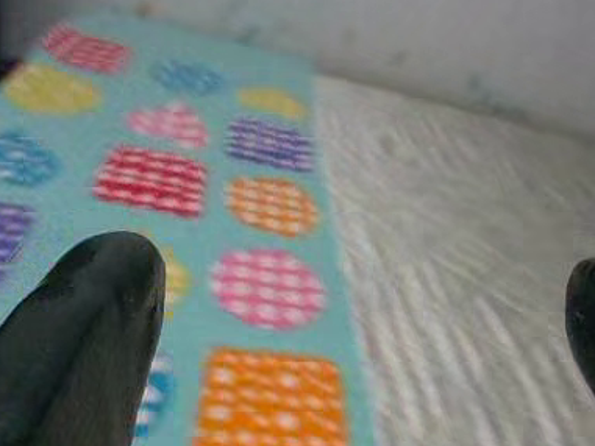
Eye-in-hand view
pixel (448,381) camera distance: 0.671m
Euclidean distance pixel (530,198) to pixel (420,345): 0.532m
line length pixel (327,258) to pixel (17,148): 0.418m
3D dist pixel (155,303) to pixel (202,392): 0.508m
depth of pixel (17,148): 0.826m
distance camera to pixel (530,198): 1.124m
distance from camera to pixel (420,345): 0.711m
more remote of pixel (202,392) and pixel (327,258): pixel (327,258)
